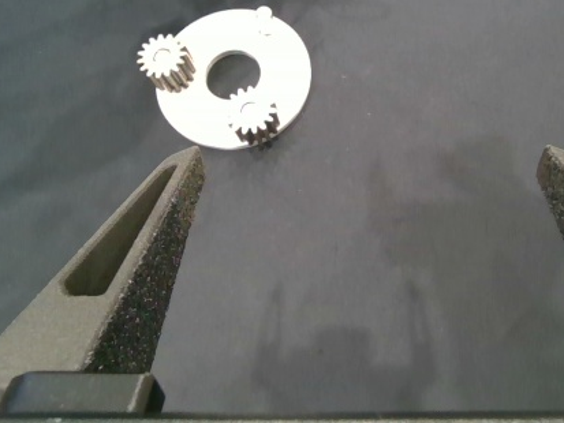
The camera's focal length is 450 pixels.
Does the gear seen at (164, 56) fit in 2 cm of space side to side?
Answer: no
